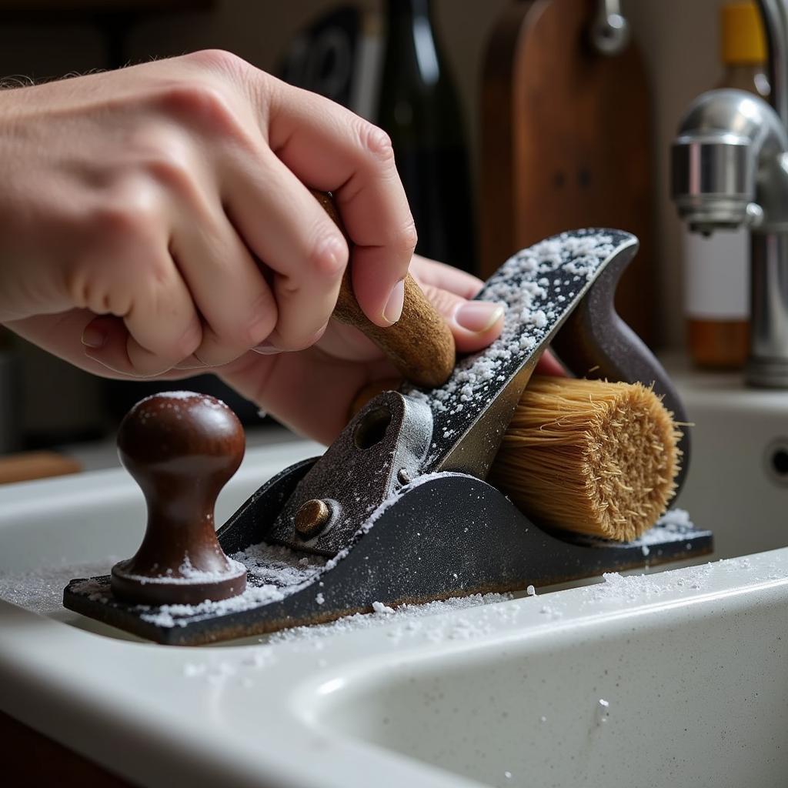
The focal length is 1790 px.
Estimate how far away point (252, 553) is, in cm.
66.0
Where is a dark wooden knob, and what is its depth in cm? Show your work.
Pixel: (179, 499)
Edges: (176, 602), (183, 392)
Apparent span = √((183 − 176)² + (602 − 392)²) = 210 px
Physical span ≈ 7.0 cm
Distance = focal length × physical span ÷ apparent span = 1790 × 7.0 ÷ 210 = 59.7 cm
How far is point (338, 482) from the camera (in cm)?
66.3
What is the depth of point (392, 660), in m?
0.527
